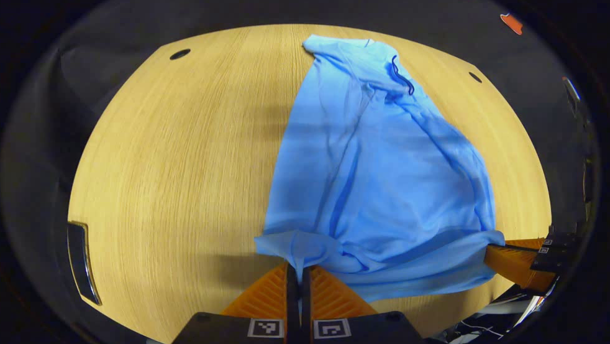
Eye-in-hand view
Say which is more distant from the camera: the spot at pixel (297, 96) or the wooden table at (181, 158).
the spot at pixel (297, 96)

Say which is more distant from the camera: the spot at pixel (253, 270) or the spot at pixel (313, 56).
the spot at pixel (313, 56)

Say which is more distant from the camera: the blue shirt at (379, 172) or the spot at pixel (236, 109).
the spot at pixel (236, 109)

Say which is more distant from the camera: the spot at pixel (223, 96) or the spot at pixel (337, 196).
the spot at pixel (223, 96)

